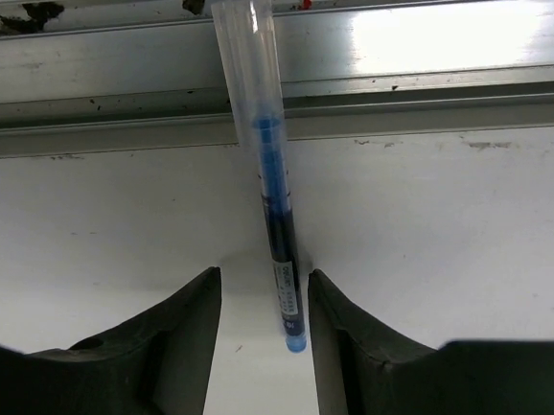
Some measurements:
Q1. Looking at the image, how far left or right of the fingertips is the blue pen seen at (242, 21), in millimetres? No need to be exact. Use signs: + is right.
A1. -3

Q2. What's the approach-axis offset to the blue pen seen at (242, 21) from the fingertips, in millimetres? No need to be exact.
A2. 20

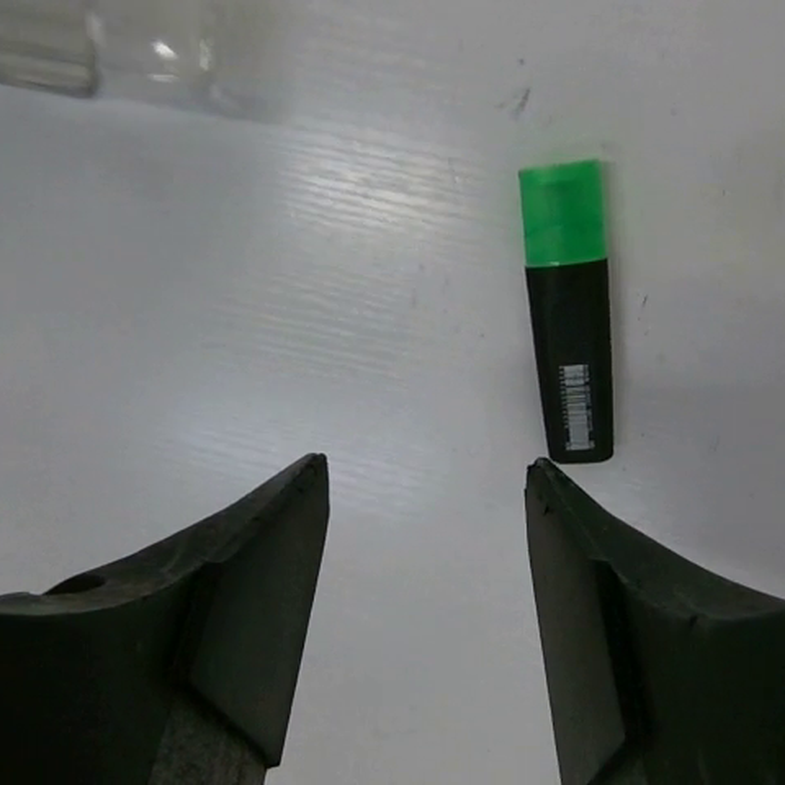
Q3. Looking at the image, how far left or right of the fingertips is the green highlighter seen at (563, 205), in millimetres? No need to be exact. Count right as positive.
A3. 42

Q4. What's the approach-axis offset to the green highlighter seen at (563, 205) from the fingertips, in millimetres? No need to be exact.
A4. 97

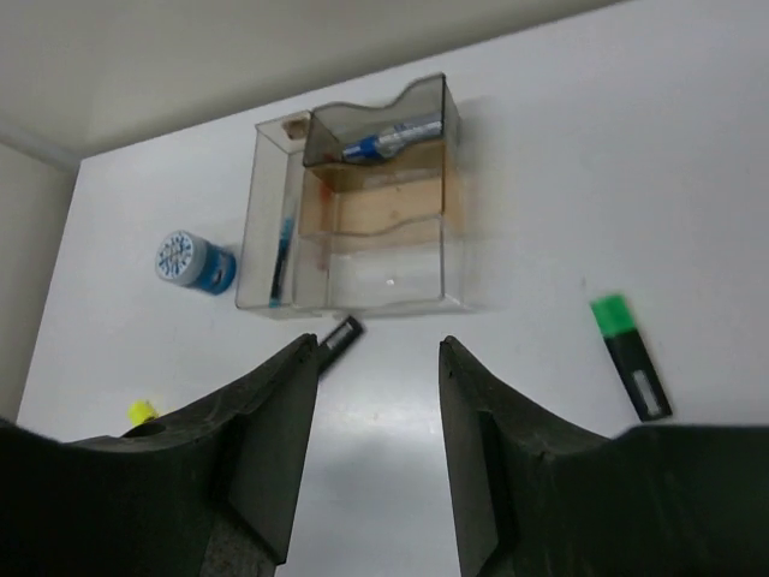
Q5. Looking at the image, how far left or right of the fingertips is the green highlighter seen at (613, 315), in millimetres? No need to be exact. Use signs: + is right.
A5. 186

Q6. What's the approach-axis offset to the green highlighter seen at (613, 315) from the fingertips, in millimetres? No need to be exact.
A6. 151

